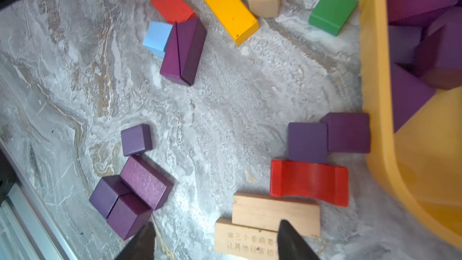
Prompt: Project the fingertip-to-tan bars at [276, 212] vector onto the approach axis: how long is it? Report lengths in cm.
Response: 6.2

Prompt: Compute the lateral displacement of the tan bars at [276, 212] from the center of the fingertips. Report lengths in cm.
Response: 5.5 to the right

